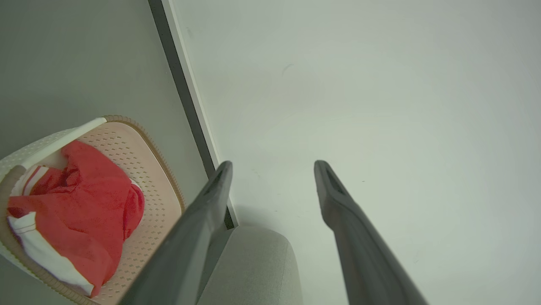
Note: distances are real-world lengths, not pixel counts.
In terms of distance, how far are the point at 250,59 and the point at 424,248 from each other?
38.09 inches

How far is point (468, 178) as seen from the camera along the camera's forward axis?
0.619 meters

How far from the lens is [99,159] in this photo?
37.3cm

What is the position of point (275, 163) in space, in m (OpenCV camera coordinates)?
(0.014, 0.003, 0.714)

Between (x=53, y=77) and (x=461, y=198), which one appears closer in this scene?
(x=53, y=77)

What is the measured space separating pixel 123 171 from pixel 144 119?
16.7cm

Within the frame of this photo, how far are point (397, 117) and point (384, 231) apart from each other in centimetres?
47.2

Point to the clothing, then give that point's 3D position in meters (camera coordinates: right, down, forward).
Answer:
[84, 199], at (-0.329, 0.064, 0.347)

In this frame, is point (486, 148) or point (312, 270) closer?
point (486, 148)

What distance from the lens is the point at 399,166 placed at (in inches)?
25.37

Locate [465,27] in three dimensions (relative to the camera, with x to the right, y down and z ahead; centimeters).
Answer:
(43.6, -30.4, 42.8)

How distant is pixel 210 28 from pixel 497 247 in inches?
48.91

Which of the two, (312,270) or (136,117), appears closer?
(136,117)

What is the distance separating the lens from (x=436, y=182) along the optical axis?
25.58 inches

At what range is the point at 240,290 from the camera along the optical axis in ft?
1.866

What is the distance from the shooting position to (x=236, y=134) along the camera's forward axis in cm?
67.3

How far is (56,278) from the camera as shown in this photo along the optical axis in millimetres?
237

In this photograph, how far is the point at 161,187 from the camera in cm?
44.3
